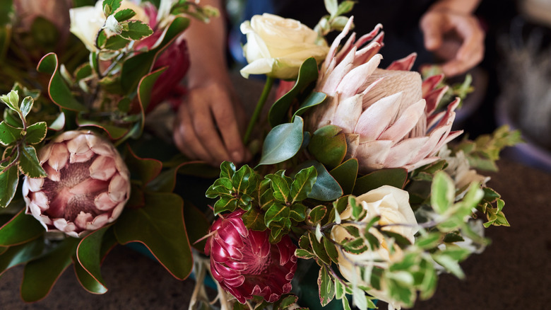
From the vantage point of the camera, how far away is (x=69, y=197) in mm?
370

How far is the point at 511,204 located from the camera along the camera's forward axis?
68 cm

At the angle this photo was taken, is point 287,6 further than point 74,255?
Yes

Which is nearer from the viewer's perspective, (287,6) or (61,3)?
(61,3)

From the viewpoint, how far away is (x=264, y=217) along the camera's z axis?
0.34 m

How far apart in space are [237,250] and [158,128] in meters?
0.34

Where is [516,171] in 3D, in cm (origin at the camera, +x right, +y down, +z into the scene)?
(46, 3, 75)

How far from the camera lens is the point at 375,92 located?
357mm

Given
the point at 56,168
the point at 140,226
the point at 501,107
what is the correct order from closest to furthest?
the point at 56,168 → the point at 140,226 → the point at 501,107

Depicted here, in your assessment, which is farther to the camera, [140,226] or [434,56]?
[434,56]

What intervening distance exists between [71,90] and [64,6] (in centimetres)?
21

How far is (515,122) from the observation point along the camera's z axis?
60.9 inches

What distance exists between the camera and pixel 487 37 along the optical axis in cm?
190

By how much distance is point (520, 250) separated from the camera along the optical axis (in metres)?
0.61

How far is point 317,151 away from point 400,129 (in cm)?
8

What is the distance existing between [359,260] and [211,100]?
0.30m

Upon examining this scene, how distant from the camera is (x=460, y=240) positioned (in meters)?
0.36

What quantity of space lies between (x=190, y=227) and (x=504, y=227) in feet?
1.68

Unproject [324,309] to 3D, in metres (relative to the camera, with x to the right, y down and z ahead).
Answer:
(0.05, 0.17, 0.42)

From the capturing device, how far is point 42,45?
593 mm

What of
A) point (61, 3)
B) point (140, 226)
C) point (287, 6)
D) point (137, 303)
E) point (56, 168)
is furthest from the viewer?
point (287, 6)

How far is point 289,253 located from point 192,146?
0.21 metres

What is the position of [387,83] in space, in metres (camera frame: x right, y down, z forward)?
(0.10, -0.07, 0.36)
